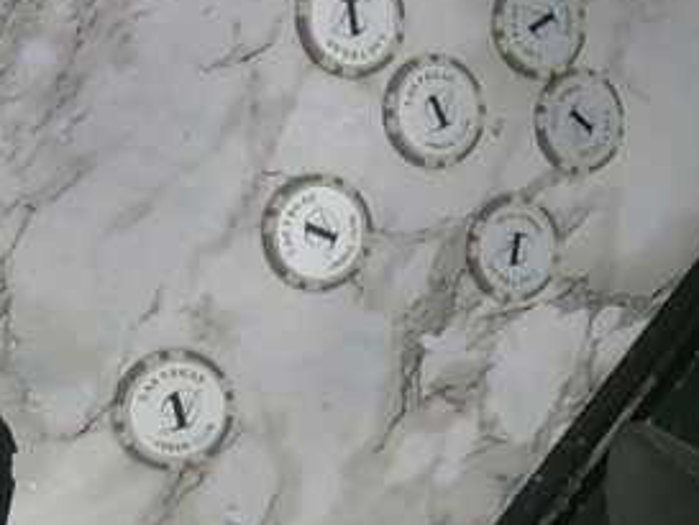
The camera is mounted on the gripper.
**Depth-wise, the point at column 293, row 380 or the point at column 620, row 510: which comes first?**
The point at column 620, row 510

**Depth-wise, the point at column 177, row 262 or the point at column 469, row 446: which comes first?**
The point at column 177, row 262

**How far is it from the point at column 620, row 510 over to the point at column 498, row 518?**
Approx. 25.2 cm

